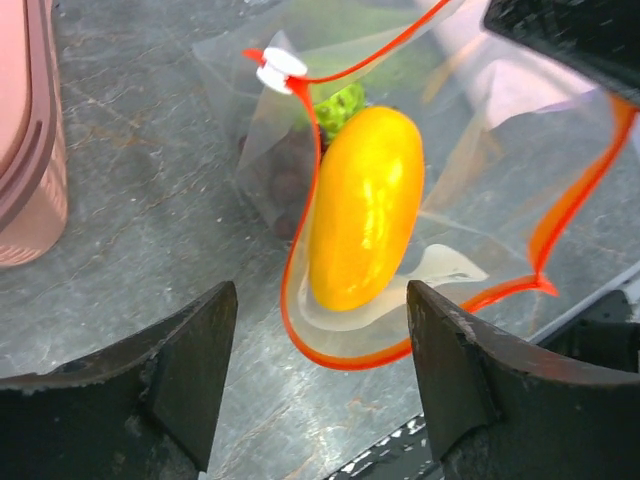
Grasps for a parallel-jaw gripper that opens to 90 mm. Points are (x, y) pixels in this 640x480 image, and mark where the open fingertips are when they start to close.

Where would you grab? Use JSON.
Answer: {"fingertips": [[297, 225], [417, 244]]}

